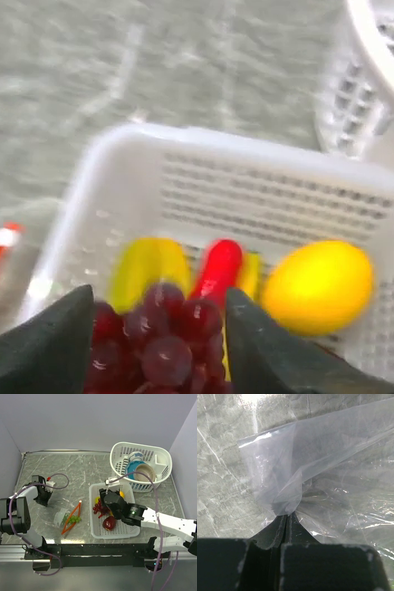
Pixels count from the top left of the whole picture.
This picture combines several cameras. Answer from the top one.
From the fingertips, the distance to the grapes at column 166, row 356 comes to 3.1 cm.
